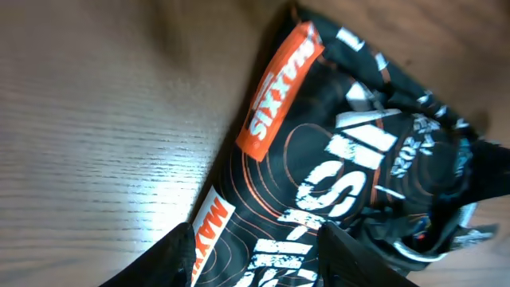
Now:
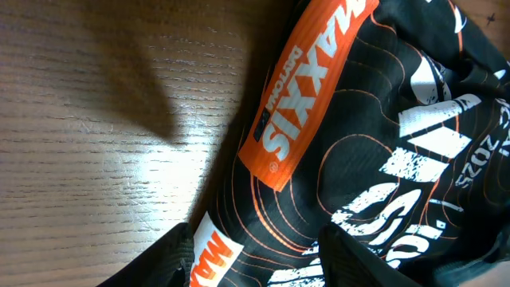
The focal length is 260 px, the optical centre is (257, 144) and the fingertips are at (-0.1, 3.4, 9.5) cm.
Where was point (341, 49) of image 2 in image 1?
[299, 75]
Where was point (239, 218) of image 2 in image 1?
[233, 185]
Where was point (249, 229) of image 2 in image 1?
[240, 194]
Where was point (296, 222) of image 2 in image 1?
[273, 189]
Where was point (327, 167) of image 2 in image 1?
[290, 144]
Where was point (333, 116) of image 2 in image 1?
[293, 112]
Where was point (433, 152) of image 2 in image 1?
[365, 143]
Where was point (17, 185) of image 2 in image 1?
[91, 158]
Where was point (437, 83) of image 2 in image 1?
[367, 99]
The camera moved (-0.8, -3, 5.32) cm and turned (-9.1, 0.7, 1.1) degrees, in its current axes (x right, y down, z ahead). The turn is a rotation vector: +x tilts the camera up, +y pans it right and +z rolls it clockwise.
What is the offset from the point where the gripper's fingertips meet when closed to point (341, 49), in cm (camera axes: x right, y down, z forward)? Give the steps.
In image 1: (299, 75)
Lens distortion: small
With the camera's turn undone = (299, 75) rotated by (9.1, -0.7, -1.1) degrees = (296, 28)
Shift in x = 296 - 341 = -45 px
Pixels from centre = 296 - 257 = 39 px
Depth = (focal length * move right - pixels from centre * move ahead) / shift = (260 * (-0.8) - 39 * 5.32) / (-45) = (-208 - 207.48) / (-45) = -415.48 / (-45) = 9.2 cm
Right of the camera = (x - centre x) * depth / focal length = (341 - 257) * 9.2 / 260 = 3.0 cm
Down from the camera = (y - centre y) * depth / focal length = (49 - 144) * 9.2 / 260 = -3.4 cm
From the fingertips = (right, down, depth) - fingertips = (3.0, -3.4, 9.2) - (-0.1, 3.4, 9.5) = (3.1, -6.8, -0.3) cm
If I closed now, would that point be between the fingertips? no
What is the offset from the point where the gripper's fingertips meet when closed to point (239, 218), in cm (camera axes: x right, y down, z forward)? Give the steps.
In image 1: (233, 185)
Lens distortion: small
With the camera's turn undone = (233, 185) rotated by (9.1, -0.7, -1.1) degrees = (230, 144)
Shift in y = 144 - 218 = -74 px
Pixels from centre = 144 - 144 = 0 px
Depth = (focal length * move down - pixels from centre * move ahead) / shift = (260 * (-3) - 0 * 5.32) / (-74) = (-780 - 0) / (-74) = -780 / (-74) = 10.5 cm
Right of the camera = (x - centre x) * depth / focal length = (239 - 257) * 10.5 / 260 = -0.7 cm
Down from the camera = (y - centre y) * depth / focal length = (218 - 144) * 10.5 / 260 = 3.0 cm
From the fingertips = (right, down, depth) - fingertips = (-0.7, 3.0, 10.5) - (-0.1, 3.4, 9.5) = (-0.6, -0.4, 1.0) cm
If I closed now, would that point be between the fingertips? maybe
